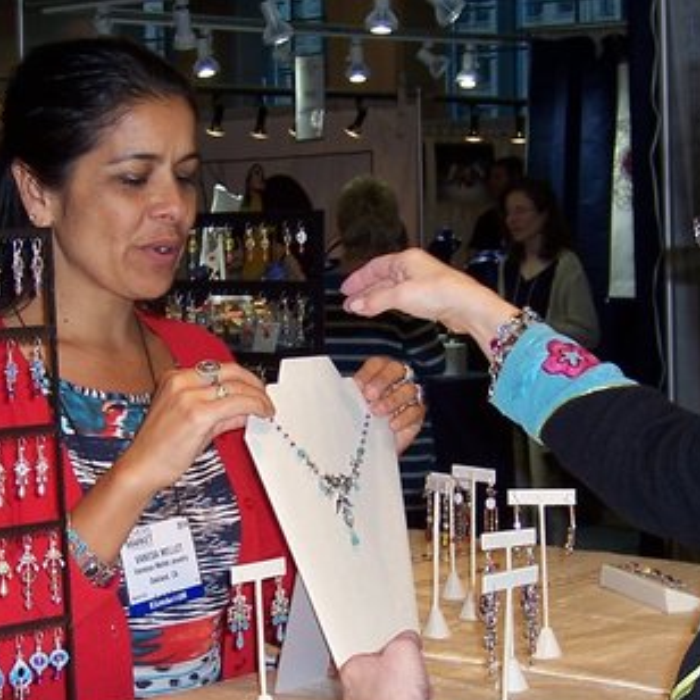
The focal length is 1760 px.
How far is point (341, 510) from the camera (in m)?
1.899
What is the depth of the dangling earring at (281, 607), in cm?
223.6
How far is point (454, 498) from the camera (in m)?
2.545
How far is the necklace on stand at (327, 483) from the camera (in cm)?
189.9
